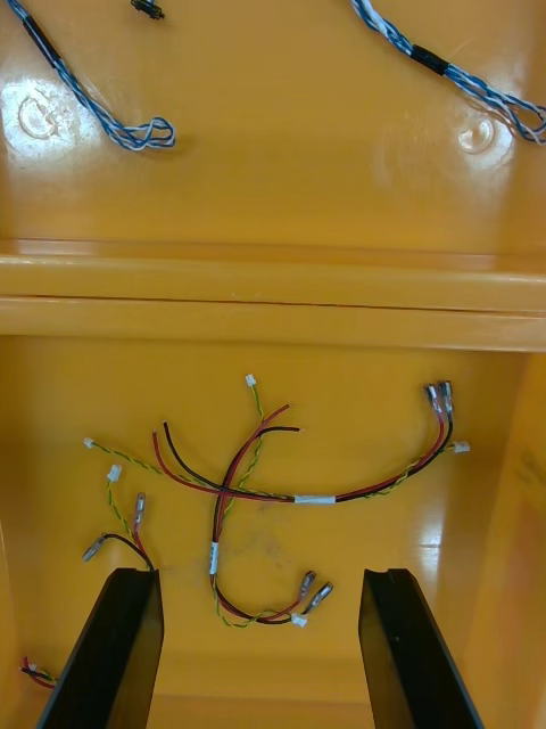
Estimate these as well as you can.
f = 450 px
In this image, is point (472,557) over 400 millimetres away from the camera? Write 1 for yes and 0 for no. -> 0
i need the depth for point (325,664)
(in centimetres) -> Estimated at 30.1 centimetres.
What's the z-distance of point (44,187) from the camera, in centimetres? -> I'd estimate 21.9 centimetres.
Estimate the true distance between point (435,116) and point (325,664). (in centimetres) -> They're about 33.5 centimetres apart.
